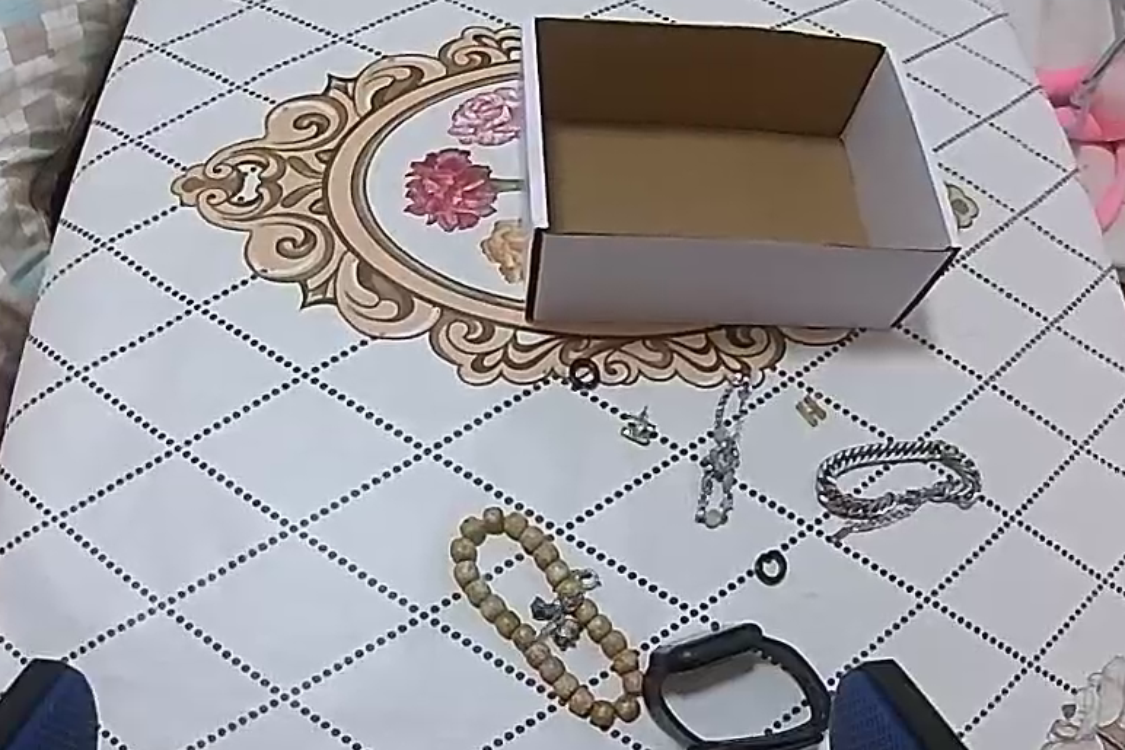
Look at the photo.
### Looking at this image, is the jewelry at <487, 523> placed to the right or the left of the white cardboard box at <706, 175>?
left

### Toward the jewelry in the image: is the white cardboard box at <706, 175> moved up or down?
down

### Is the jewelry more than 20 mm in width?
yes

